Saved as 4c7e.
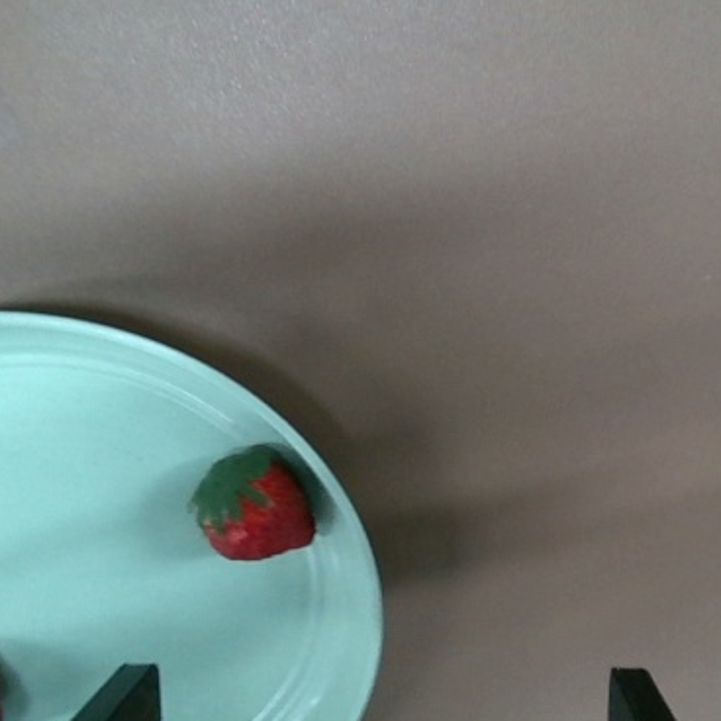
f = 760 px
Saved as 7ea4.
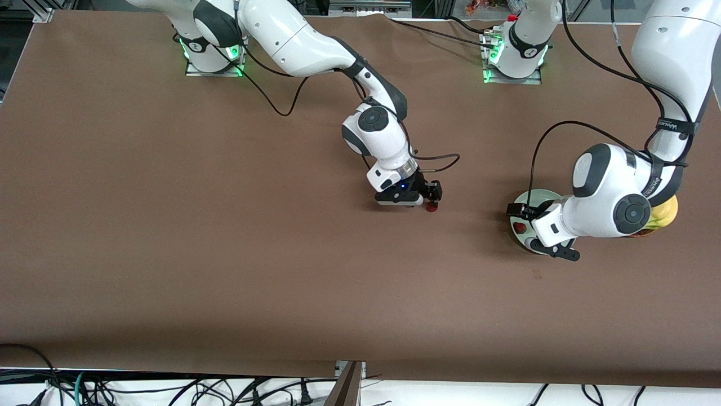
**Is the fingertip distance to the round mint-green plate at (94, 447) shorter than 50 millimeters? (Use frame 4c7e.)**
nope

